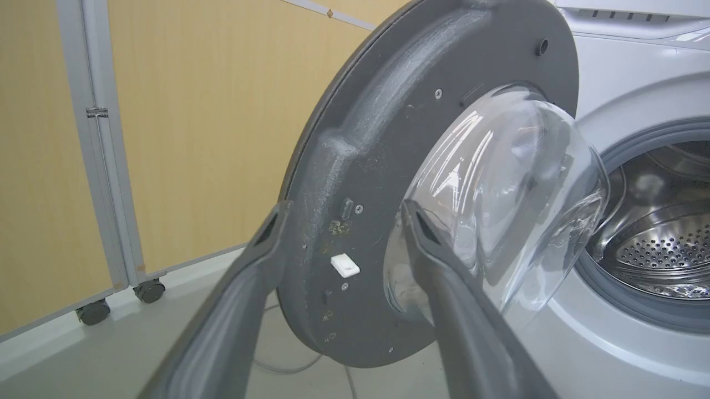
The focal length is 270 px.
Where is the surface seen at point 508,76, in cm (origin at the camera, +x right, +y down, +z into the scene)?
(14.6, -11.0, 25.0)

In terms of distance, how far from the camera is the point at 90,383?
504 mm

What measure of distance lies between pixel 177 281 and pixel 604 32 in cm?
108.0

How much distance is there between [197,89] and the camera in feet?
1.91

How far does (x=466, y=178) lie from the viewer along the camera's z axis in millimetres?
229

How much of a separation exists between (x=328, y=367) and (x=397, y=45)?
671 millimetres

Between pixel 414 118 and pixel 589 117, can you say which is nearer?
pixel 414 118

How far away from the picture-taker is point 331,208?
0.634ft

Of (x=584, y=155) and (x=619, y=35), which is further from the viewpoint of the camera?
(x=619, y=35)

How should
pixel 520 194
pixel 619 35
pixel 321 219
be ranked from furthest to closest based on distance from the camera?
1. pixel 619 35
2. pixel 520 194
3. pixel 321 219

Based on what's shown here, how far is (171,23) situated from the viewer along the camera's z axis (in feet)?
1.65

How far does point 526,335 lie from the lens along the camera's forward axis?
55.3cm

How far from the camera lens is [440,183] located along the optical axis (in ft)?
0.76

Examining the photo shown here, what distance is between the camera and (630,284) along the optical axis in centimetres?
45.8

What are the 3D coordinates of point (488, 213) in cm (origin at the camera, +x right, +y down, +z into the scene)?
(12.5, 1.9, 24.8)

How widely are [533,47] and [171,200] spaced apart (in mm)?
725

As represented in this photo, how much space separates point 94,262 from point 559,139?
0.83m

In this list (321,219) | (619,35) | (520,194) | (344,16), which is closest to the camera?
(321,219)

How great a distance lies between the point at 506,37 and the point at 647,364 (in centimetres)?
61.2

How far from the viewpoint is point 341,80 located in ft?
0.62

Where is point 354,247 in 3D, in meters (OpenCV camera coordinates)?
(0.001, 0.045, 0.223)

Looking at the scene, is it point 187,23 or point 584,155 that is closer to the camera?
point 584,155

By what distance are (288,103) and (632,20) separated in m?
0.71
